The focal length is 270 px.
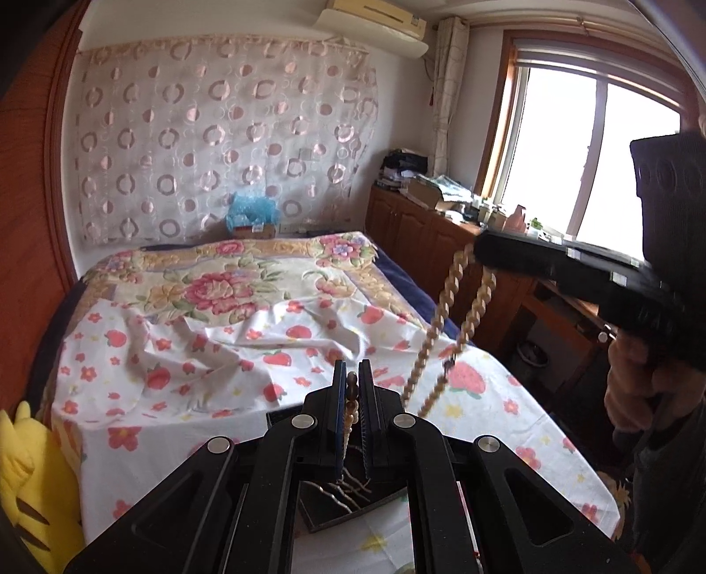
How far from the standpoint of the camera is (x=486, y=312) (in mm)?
1388

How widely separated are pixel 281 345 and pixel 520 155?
6.589 ft

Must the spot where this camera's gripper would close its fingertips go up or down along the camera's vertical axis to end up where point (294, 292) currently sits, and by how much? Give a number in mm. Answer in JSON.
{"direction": "up", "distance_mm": 63}

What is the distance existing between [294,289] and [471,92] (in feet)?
6.518

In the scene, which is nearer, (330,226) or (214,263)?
(214,263)

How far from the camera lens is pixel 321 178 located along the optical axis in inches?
75.04

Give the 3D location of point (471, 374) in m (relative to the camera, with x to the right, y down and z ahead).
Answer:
(0.203, 0.127, 0.423)

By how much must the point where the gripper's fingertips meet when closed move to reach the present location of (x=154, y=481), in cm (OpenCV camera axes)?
(-21.6, 16.2, 5.5)

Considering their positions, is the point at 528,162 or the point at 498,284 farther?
the point at 528,162

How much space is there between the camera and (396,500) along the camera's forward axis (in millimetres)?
236

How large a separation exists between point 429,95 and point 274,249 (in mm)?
1983

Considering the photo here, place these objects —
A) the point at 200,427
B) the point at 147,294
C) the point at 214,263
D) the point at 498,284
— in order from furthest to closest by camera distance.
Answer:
the point at 498,284 > the point at 214,263 > the point at 147,294 > the point at 200,427

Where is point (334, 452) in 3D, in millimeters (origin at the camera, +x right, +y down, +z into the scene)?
(-5, 44, 70)

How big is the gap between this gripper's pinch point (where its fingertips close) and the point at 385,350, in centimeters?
62.7

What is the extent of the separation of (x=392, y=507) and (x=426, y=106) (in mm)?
2613

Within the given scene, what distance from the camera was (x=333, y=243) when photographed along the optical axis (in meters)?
1.391

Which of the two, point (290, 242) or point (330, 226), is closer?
point (290, 242)

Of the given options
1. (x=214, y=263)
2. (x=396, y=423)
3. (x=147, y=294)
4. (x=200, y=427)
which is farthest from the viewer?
(x=214, y=263)

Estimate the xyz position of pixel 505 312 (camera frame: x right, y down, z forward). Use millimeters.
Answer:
(812, 66, 1285)

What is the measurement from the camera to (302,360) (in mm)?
720

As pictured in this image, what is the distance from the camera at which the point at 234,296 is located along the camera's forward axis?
36.72 inches

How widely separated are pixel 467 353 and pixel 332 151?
1841mm

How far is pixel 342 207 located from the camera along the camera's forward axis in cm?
212.1

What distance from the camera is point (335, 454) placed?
0.228 feet

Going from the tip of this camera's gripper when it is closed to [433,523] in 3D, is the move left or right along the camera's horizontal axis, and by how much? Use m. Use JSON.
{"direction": "right", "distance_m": 0.018}

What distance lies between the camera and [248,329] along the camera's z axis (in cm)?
77.7

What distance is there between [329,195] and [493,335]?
1.542 meters
